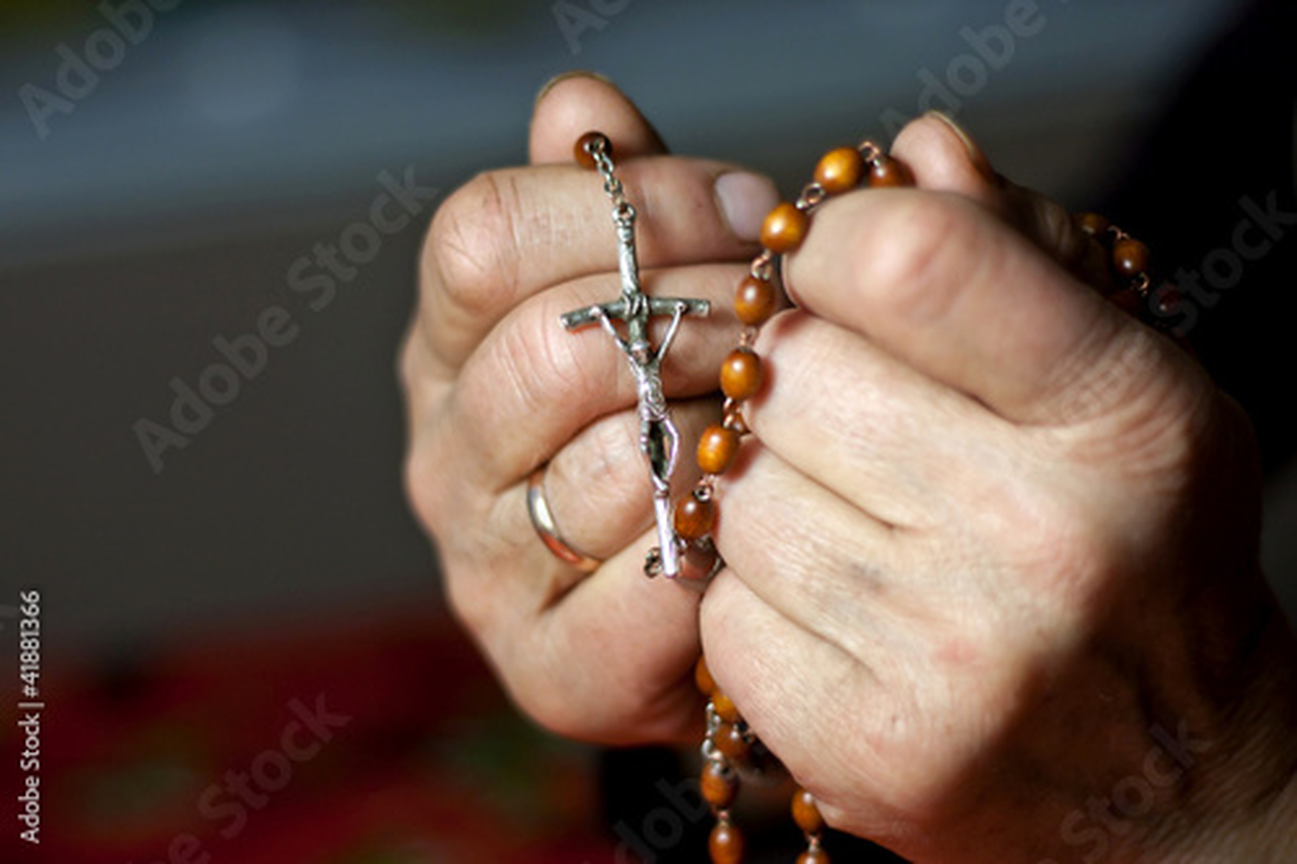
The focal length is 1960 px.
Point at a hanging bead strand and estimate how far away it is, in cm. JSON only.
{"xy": [722, 457], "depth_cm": 23.4}
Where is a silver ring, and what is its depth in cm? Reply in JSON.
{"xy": [551, 528], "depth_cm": 26.7}
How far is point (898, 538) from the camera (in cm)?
22.2
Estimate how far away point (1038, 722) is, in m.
0.220
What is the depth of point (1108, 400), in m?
0.210
